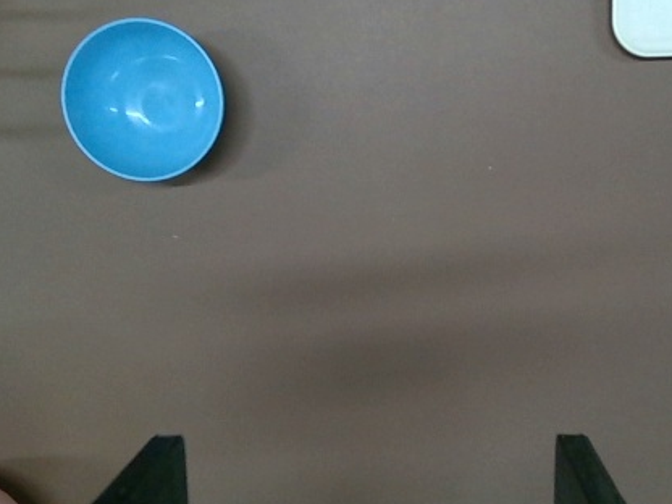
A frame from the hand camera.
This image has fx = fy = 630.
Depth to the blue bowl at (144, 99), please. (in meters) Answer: 0.574 m
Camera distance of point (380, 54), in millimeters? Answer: 559 mm
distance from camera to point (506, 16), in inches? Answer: 21.3 in
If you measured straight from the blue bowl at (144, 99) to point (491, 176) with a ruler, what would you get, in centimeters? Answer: 32.2 cm
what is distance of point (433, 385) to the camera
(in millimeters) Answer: 618 mm
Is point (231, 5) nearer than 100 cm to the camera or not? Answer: yes
